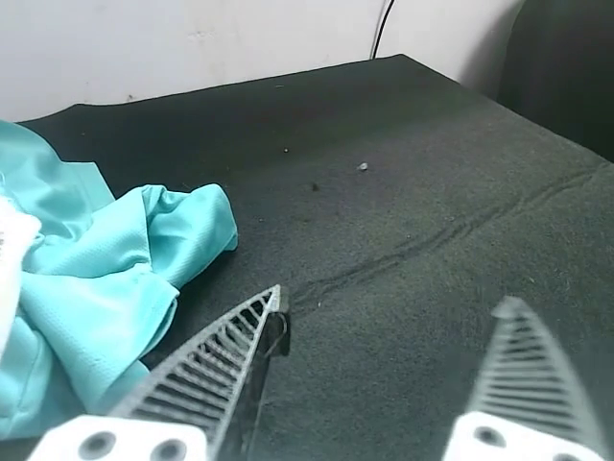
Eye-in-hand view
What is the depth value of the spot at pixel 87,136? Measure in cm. About 40.0 centimeters.
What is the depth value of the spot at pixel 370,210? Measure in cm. About 33.3 centimeters.
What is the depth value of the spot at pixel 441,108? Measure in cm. About 46.8 centimeters.
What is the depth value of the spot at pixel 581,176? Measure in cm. About 37.6 centimeters.
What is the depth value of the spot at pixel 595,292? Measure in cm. About 27.7 centimeters.
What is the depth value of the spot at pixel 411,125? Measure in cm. About 43.7 centimeters.
